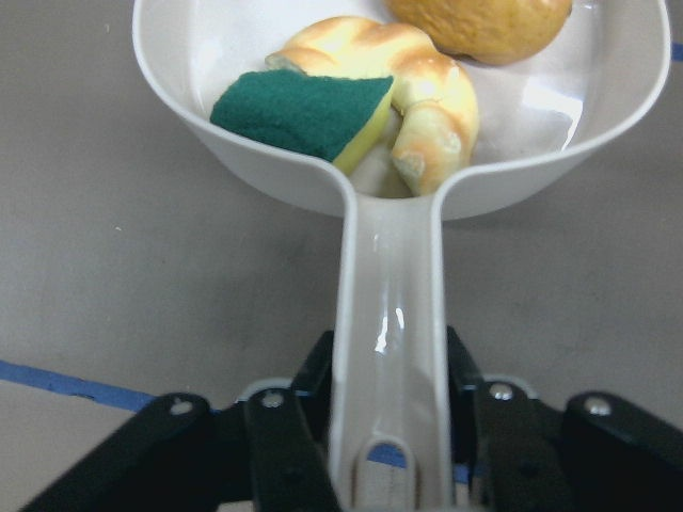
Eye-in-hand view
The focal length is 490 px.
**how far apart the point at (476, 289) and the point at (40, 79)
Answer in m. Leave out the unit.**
0.274

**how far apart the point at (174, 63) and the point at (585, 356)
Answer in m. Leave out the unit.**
0.241

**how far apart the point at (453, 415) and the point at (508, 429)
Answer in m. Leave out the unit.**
0.031

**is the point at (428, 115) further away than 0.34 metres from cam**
nope

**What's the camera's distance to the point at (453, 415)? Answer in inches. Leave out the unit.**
4.9

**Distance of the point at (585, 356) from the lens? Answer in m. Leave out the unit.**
0.254

